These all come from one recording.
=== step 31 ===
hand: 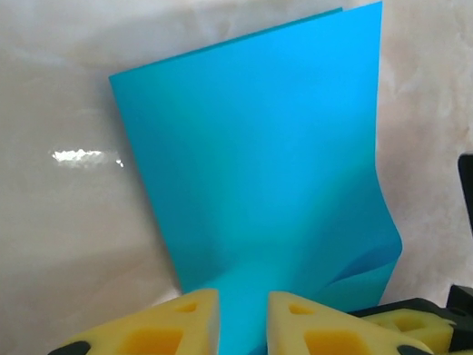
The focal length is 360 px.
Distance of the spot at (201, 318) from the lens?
In camera coordinates, the spot at (201, 318) has a depth of 7.4 centimetres.
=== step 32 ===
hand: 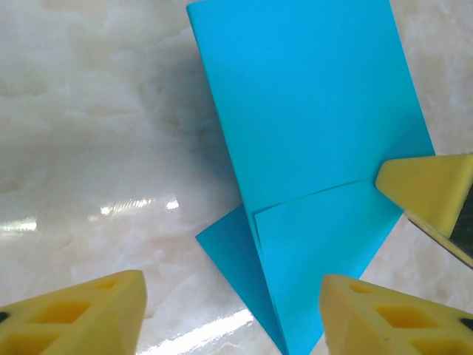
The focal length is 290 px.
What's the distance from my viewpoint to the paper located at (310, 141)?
Looking through the camera, the paper located at (310, 141) is about 12.7 centimetres away.
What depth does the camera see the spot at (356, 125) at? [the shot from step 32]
The distance from the camera to the spot at (356, 125) comes out to 13.0 centimetres.
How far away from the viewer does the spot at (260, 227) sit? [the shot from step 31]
Judging by eye, the spot at (260, 227) is 11.3 centimetres from the camera.
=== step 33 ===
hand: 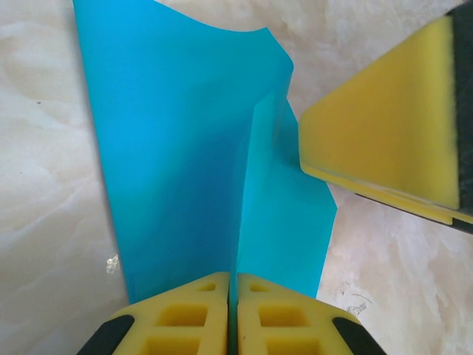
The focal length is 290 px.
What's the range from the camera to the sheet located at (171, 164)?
The distance from the camera to the sheet located at (171, 164) comes out to 10.6 centimetres.
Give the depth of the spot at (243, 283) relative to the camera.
In camera coordinates, the spot at (243, 283) has a depth of 8.0 centimetres.
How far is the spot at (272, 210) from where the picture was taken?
The distance from the camera to the spot at (272, 210) comes out to 12.0 centimetres.
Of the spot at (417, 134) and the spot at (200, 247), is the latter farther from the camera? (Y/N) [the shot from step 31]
N.
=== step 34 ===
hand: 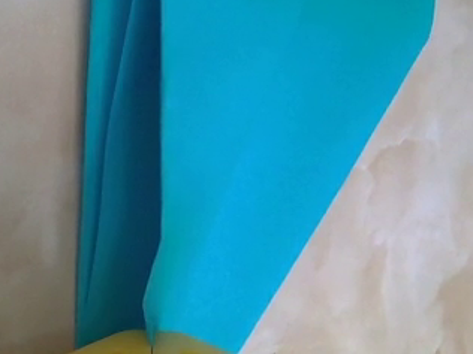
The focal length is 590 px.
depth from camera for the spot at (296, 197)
The spot at (296, 197) is at a depth of 11.6 centimetres.
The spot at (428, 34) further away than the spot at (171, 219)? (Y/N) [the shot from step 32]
Y.
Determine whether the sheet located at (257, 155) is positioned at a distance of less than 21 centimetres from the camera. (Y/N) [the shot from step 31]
Y.
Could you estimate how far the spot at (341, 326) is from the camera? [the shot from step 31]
From where the picture was taken, the spot at (341, 326) is about 7.0 centimetres away.
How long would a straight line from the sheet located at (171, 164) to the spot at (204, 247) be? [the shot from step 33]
The real-world distance between the sheet located at (171, 164) and the spot at (204, 247) is approximately 3.2 centimetres.
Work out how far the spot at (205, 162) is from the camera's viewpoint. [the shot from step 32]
In camera coordinates, the spot at (205, 162) has a depth of 18.2 centimetres.
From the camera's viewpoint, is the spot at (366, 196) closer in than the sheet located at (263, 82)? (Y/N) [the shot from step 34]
N.
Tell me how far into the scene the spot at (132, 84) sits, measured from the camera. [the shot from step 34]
From where the picture was taken, the spot at (132, 84) is about 8.7 centimetres away.
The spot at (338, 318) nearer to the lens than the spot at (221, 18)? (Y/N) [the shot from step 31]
Y.
